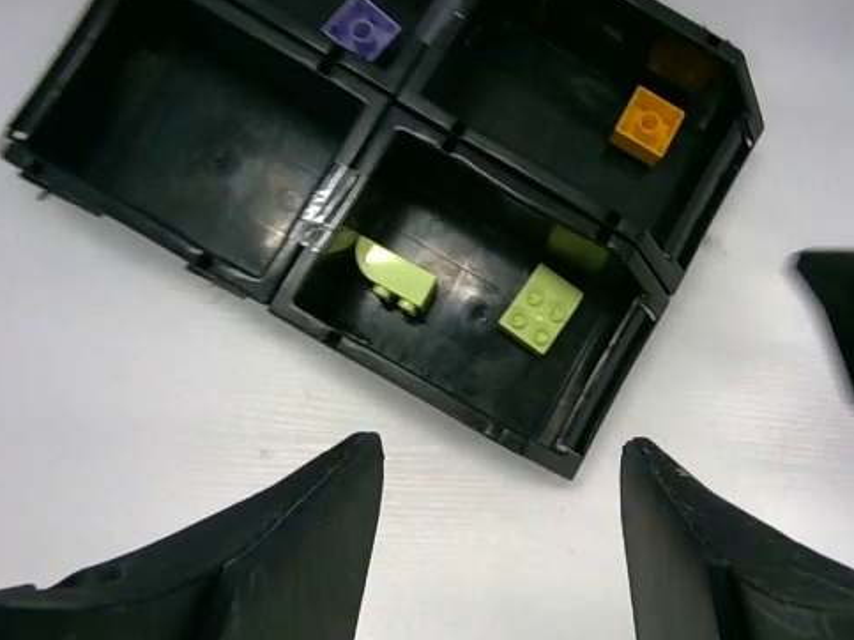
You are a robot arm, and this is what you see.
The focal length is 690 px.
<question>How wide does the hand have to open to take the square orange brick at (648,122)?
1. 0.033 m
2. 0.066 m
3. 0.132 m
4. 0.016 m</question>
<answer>1. 0.033 m</answer>
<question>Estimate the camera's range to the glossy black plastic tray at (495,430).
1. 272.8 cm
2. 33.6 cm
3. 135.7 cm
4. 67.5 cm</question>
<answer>2. 33.6 cm</answer>
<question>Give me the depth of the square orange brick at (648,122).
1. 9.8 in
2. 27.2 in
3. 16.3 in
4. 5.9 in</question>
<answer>3. 16.3 in</answer>
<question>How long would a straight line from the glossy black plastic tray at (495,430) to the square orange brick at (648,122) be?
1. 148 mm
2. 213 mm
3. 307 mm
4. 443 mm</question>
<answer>2. 213 mm</answer>
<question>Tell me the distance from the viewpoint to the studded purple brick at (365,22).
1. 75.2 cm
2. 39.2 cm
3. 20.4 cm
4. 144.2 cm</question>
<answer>2. 39.2 cm</answer>
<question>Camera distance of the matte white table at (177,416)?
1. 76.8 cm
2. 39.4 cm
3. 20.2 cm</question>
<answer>2. 39.4 cm</answer>
